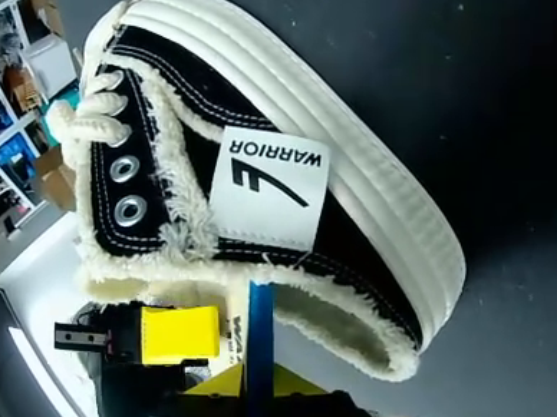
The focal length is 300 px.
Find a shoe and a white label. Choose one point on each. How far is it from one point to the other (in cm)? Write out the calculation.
Shoe: at (181, 69), depth ~ 10.2 cm
White label: at (267, 197), depth ~ 8.5 cm
Offset across the image ~ 6.4 cm
Depth offset = 10.2 - 8.5 = 1.7 cm
Straight-line distance = sqrt(offset across the image**2 + depth offset**2) = sqrt(6.4**2 + 1.7**2) = 6.6 cm
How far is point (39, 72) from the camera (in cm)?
98.1
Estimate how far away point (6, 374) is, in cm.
217.9
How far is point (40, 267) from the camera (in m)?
2.920
